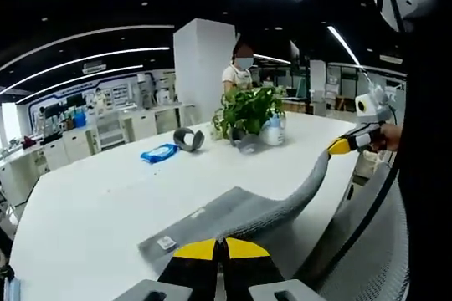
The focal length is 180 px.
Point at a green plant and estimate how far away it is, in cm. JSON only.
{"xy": [247, 109], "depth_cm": 83.3}
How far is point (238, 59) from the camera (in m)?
1.651
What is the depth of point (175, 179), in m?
0.619
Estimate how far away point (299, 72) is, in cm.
187.1
